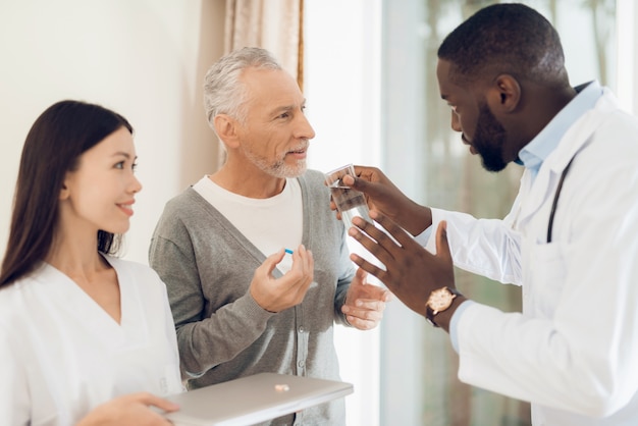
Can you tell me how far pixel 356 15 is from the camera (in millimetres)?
2994

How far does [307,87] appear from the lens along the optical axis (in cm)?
286

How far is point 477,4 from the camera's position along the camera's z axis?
2.79m

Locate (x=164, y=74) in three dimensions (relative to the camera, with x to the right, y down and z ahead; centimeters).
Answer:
(-69, -62, 286)

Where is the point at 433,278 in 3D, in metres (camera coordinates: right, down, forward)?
(0.21, 0.12, 1.18)

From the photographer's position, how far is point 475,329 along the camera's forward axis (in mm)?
1101

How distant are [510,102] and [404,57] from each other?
1.90 meters

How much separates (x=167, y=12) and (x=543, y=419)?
7.69 ft

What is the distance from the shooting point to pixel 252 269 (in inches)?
65.3

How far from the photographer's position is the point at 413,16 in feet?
9.81

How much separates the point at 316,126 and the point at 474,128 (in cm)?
171

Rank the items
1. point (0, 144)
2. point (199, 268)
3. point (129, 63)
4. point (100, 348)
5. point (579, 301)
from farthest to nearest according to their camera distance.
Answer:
1. point (129, 63)
2. point (0, 144)
3. point (199, 268)
4. point (100, 348)
5. point (579, 301)

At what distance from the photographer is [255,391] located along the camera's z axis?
1.27 metres

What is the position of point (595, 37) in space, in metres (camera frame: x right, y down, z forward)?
(1.07, -0.68, 2.47)

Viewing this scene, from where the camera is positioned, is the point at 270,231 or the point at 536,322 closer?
the point at 536,322

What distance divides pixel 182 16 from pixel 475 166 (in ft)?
4.90

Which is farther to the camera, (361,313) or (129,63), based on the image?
(129,63)

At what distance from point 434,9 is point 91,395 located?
2.33 m

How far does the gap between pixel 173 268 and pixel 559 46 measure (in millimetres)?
1028

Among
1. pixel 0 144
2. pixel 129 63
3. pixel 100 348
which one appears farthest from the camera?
pixel 129 63

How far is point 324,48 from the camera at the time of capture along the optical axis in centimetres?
295

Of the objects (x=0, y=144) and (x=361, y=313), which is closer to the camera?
(x=361, y=313)

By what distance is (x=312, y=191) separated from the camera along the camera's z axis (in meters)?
1.87
